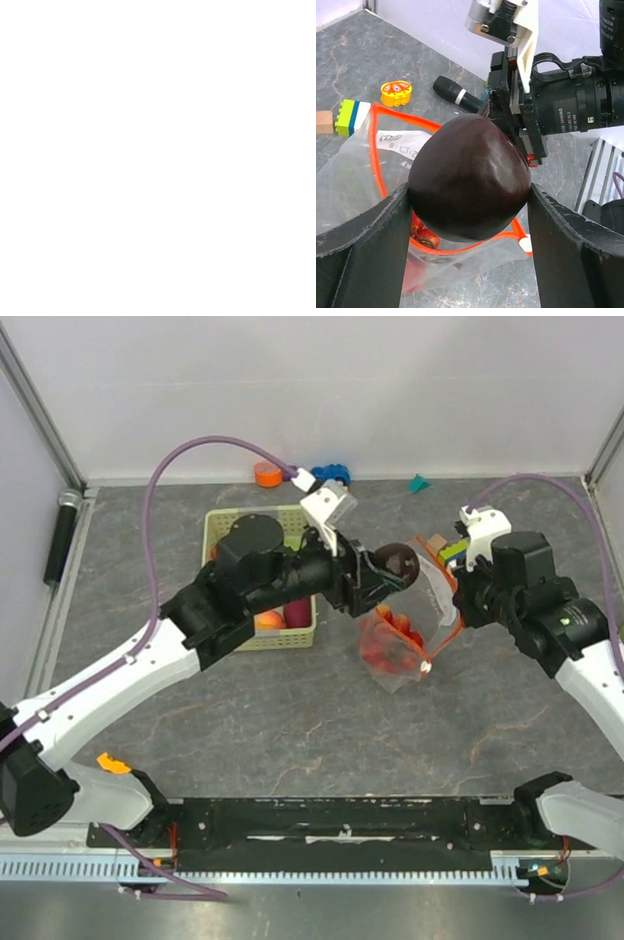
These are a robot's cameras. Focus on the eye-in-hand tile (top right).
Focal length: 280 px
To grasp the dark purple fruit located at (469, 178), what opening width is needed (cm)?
6 cm
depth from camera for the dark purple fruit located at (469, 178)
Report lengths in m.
0.12 m
